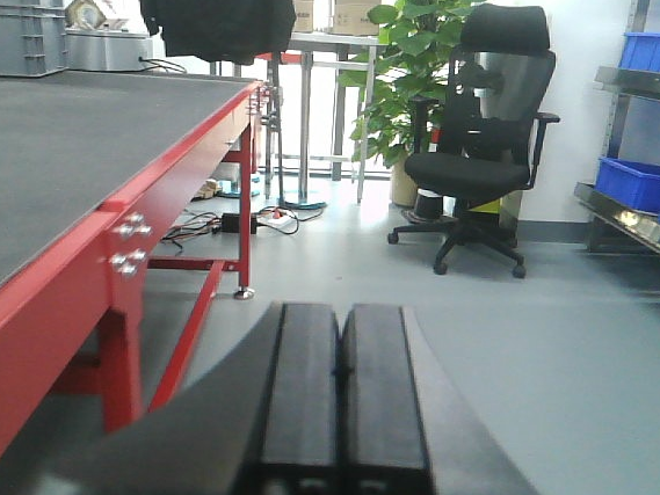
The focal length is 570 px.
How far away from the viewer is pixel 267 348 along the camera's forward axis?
101 mm

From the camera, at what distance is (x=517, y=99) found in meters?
2.66

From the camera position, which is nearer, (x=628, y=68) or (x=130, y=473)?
(x=130, y=473)

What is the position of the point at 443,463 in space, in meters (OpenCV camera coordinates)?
(0.015, 0.028, 0.075)

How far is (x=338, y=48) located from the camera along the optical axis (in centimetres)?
360.1

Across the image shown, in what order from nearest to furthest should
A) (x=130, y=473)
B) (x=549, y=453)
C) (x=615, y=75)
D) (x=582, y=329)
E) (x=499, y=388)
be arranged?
(x=130, y=473)
(x=549, y=453)
(x=499, y=388)
(x=582, y=329)
(x=615, y=75)

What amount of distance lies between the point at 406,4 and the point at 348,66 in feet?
1.46

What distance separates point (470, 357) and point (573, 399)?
0.32m

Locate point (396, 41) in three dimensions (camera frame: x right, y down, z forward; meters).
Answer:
(0.340, -1.062, 2.879)

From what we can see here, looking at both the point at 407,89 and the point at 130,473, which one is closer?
the point at 130,473

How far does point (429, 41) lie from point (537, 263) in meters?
1.22

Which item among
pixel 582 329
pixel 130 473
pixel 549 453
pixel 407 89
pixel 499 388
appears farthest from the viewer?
pixel 407 89

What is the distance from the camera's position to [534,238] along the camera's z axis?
2944mm

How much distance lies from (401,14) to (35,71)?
194.5cm

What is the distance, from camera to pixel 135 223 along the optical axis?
0.64 m

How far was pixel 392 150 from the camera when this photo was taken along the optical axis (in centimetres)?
320.3

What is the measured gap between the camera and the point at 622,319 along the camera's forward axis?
2172 millimetres

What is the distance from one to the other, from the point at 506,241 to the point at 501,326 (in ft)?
2.92

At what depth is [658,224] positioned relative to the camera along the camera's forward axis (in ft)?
7.03

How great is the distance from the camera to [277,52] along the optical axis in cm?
216.8

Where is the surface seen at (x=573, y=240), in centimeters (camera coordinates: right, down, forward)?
(125.2, -3.8, 294.1)

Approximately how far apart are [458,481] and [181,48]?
2.31m

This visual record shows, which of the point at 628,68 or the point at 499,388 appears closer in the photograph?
the point at 499,388
